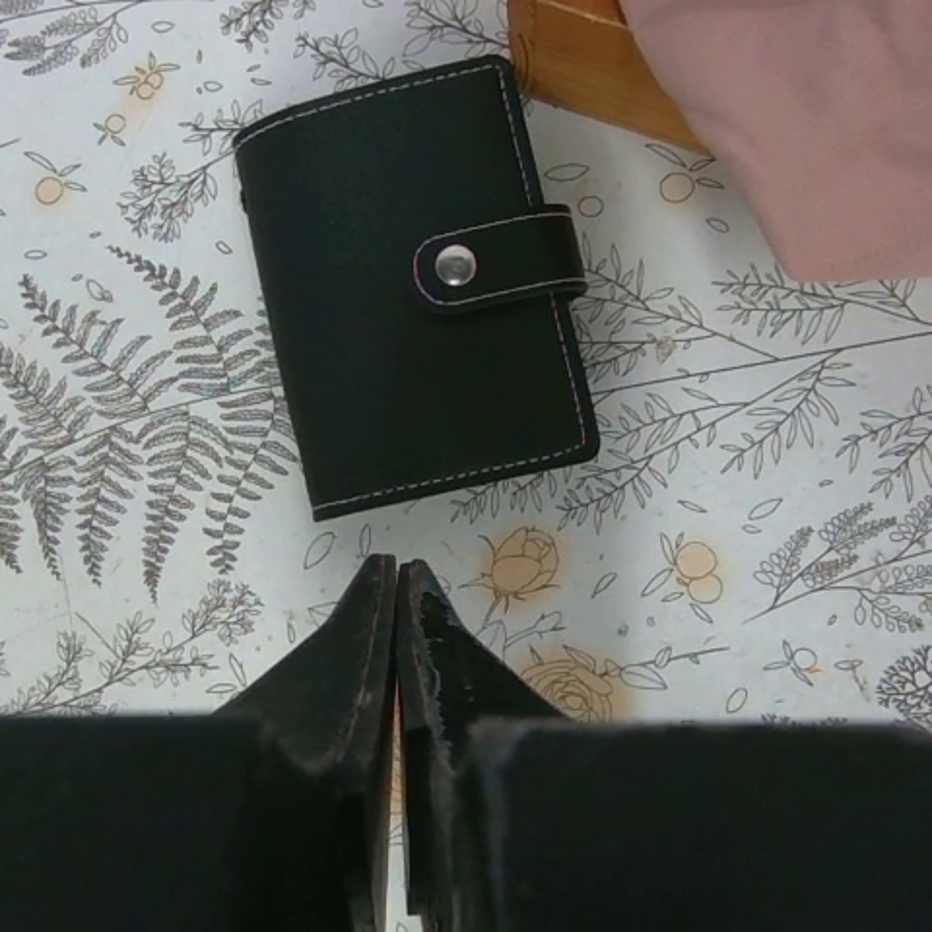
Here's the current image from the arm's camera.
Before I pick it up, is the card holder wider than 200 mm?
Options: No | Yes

No

